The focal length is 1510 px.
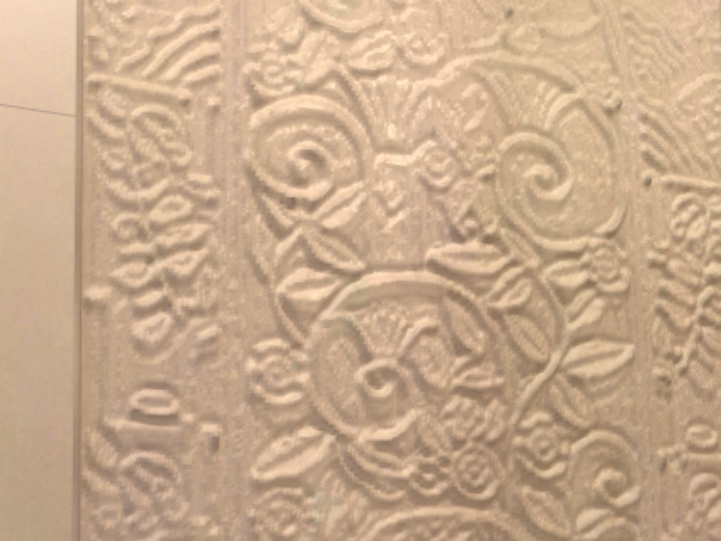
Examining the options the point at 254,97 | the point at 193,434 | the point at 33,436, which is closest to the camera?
the point at 33,436

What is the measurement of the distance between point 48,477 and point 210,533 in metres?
0.22

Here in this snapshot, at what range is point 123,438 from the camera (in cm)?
169

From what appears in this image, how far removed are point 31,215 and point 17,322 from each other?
0.12m

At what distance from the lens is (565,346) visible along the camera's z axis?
81.1 inches

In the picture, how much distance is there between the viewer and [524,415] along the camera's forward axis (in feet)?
6.58

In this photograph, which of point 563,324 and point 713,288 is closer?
point 563,324

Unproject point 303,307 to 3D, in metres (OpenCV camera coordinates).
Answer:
(-0.07, 0.05, 1.85)

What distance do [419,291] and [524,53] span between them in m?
0.40

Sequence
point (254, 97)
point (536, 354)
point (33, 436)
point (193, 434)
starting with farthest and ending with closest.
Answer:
point (536, 354)
point (254, 97)
point (193, 434)
point (33, 436)

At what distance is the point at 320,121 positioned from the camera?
6.30 feet

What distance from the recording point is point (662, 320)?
2.17 meters

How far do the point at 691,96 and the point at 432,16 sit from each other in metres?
0.46

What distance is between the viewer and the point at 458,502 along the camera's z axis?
75.8 inches

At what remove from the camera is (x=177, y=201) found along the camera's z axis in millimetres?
1787

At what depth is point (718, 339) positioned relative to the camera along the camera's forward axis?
2.22m

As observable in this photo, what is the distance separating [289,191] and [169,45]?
23 cm

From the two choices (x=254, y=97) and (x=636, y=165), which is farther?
(x=636, y=165)

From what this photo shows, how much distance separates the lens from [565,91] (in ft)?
7.06

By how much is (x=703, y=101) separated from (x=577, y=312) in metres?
0.43

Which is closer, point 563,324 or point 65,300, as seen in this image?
point 65,300

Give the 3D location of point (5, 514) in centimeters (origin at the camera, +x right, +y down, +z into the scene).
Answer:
(-38, 26, 157)

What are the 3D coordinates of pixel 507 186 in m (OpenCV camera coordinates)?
(0.20, -0.11, 2.06)
